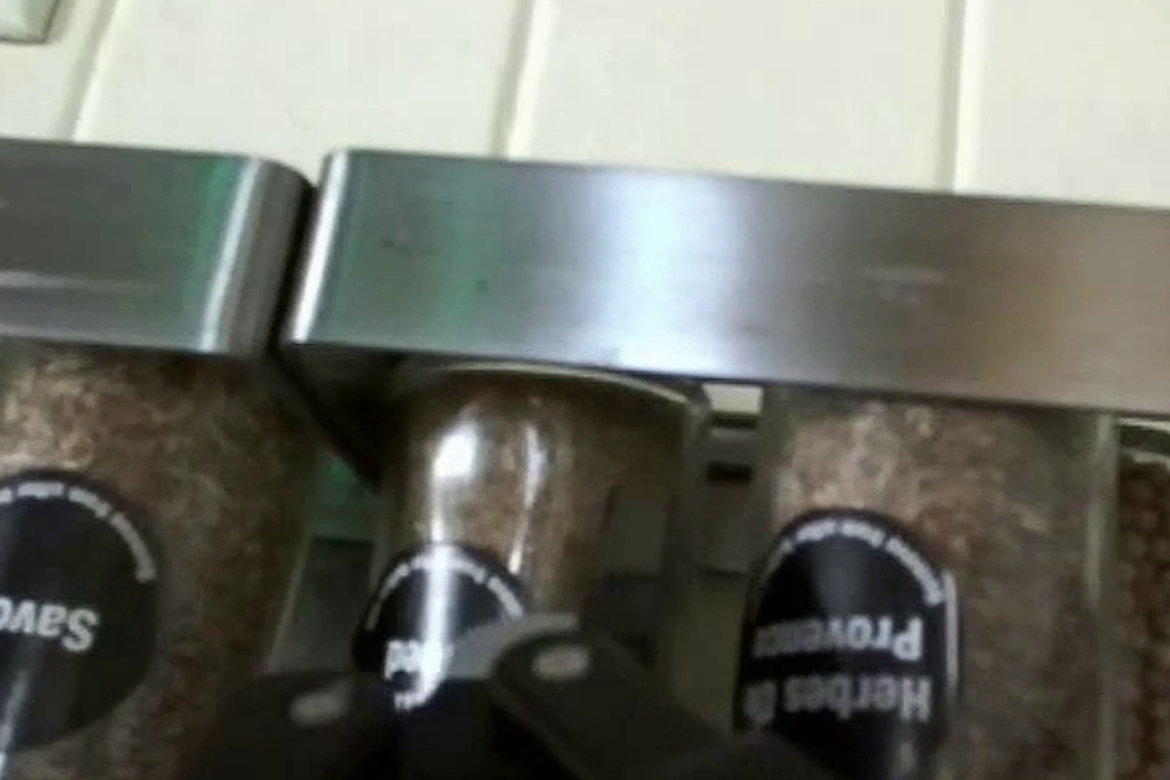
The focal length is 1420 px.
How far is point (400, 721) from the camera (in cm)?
11.7
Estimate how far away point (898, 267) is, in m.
0.159
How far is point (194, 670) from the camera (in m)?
0.166
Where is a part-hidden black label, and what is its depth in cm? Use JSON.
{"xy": [27, 603], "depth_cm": 15.8}
